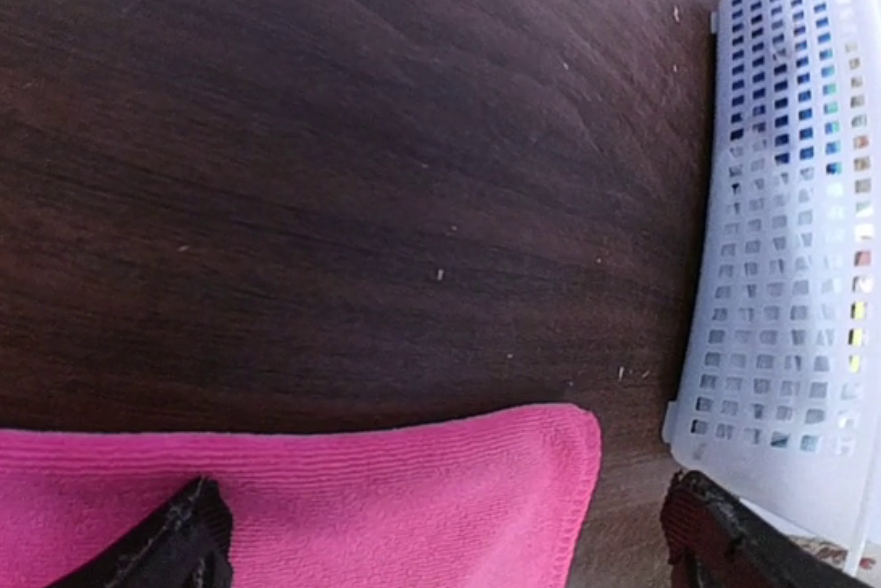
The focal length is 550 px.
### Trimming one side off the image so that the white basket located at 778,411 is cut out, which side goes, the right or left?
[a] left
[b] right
b

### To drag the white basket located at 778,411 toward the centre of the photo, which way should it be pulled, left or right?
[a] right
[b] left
b

